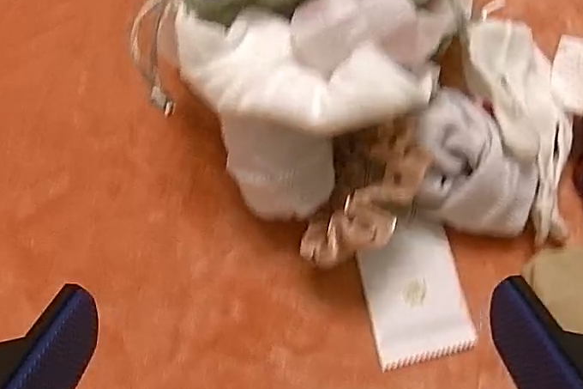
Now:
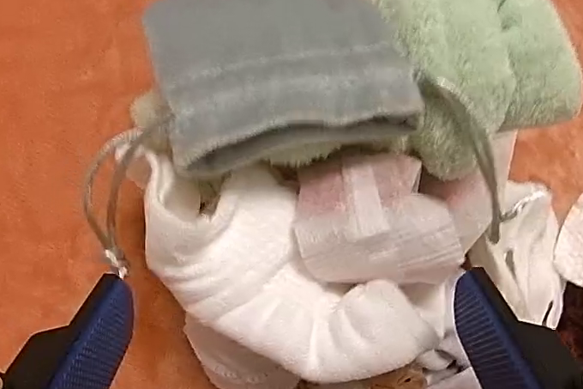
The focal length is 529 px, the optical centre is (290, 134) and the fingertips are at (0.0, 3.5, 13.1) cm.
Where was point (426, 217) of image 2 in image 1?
[388, 1]
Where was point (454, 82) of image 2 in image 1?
out of view
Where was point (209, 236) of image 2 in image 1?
[226, 45]
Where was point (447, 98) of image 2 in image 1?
out of view
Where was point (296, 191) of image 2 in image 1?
[290, 17]
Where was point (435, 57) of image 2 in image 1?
out of view
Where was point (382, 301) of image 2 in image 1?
[362, 55]
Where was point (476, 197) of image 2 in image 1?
[440, 8]
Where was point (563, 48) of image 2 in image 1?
out of view
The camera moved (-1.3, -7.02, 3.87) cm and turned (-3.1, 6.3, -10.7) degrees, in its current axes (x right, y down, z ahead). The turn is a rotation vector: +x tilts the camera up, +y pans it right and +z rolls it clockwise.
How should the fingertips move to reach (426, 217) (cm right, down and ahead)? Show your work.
Match in image 1: (388, 1)
Lens distortion: small
Corrected for the turn = (388, 1) rotated by (3.1, -6.3, 10.7) degrees = (356, -12)
Disparity in y = -12 − 217 = -229 px
Pixels from centre = -12 − 134 = -146 px
Depth = (focal length × move down − pixels from centre × move ahead) ÷ disparity = (529 × (-7.02) − (-146) × 3.87) ÷ (-229) = (-3713.58 − (-565.02)) ÷ (-229) = -3148.56 ÷ (-229) = 13.7 cm
Right of the camera = (x − centre x) × depth ÷ focal length = (426 − 290) × 13.7 ÷ 529 = 3.5 cm
Down from the camera = (y − centre y) × depth ÷ focal length = (217 − 134) × 13.7 ÷ 529 = 2.1 cm
Offset = (right, down, depth) − fingertips = (3.5, 2.1, 13.7) − (0.0, 3.5, 13.1) = (3.5, -1.4, 0.6) cm
Between the fingers? maybe
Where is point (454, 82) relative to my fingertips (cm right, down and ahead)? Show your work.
Match in image 1: out of view, so can't triangulate
Depth by eye ≈ 14.8 cm
Right of the camera ≈ 4.8 cm
Down from the camera ≈ -1.5 cm
Offset = (right, down, depth) − fingertips = (4.8, -1.5, 14.8) − (0.0, 3.5, 13.1) = (4.8, -5.0, 1.7) cm
Between the fingers? no
